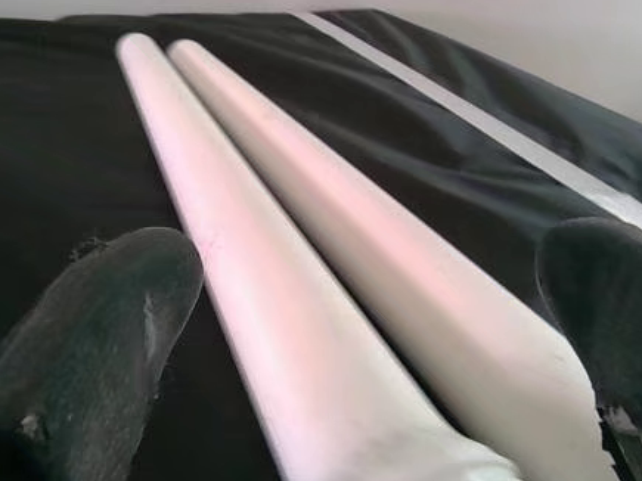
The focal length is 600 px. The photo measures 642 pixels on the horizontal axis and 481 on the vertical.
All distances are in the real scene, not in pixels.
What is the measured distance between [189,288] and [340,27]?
533 mm

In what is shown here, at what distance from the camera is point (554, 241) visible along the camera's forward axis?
3.75 inches

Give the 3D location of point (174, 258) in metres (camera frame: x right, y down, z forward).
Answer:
(-0.022, 0.003, 0.090)

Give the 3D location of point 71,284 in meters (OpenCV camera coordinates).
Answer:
(-0.031, 0.005, 0.073)

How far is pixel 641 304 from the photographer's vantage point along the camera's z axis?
0.076 meters

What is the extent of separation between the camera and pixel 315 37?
1.767 feet

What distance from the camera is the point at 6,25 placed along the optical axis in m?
0.458

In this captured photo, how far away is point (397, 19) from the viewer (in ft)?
1.983

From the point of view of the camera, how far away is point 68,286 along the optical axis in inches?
2.88

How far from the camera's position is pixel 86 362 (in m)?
0.066

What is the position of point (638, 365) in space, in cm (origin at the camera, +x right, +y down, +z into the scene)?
(3.9, 1.5, 7.4)

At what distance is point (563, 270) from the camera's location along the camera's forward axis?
93 mm

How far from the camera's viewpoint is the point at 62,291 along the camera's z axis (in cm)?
7.2
